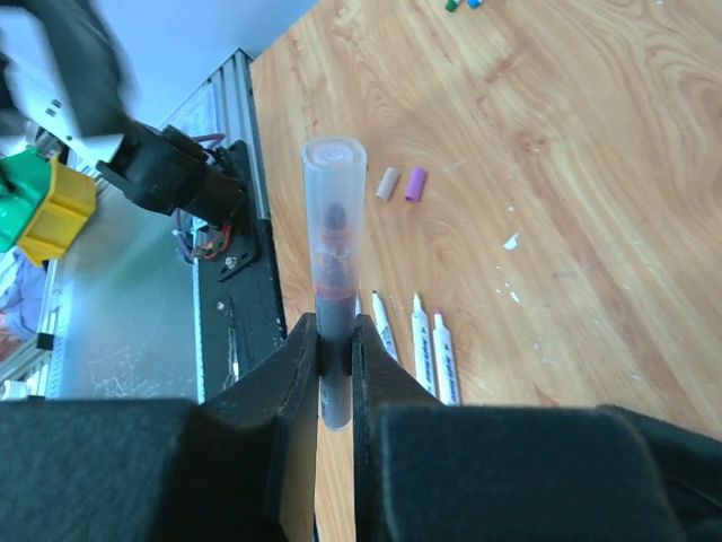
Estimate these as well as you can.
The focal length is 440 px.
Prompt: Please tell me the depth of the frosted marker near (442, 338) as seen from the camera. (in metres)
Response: approximately 0.326m

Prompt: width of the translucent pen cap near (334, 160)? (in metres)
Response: approximately 0.012m

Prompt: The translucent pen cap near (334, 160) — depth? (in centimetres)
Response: approximately 8.3cm

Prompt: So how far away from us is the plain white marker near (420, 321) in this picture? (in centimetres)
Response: approximately 34.2cm

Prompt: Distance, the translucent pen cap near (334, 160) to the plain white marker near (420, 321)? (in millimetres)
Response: approximately 271mm

